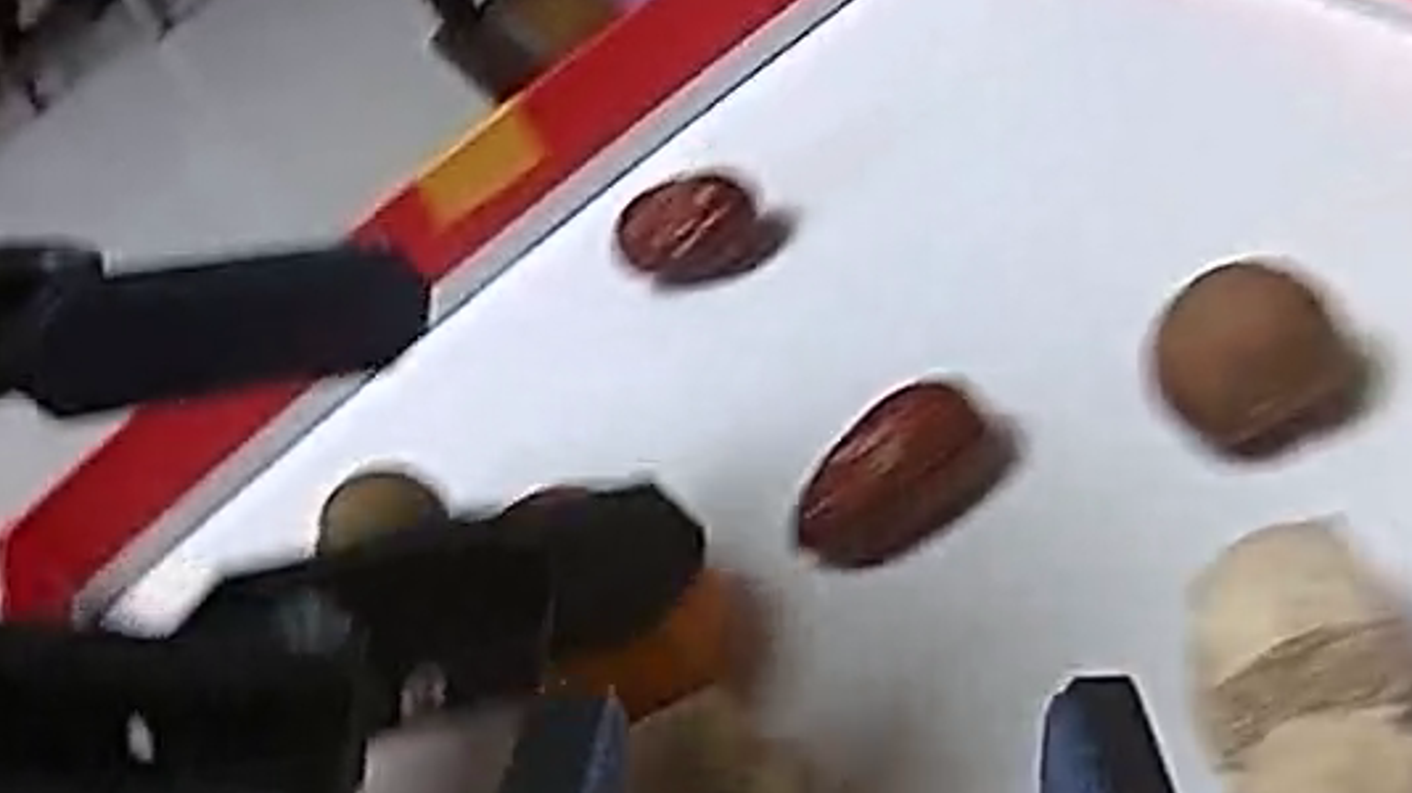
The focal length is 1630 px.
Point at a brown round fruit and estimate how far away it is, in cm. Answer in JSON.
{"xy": [1259, 363], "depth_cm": 20.4}
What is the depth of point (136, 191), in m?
2.759
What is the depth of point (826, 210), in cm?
29.8
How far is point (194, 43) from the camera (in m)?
3.262
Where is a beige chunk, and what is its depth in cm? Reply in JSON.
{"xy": [1289, 614], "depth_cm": 16.7}
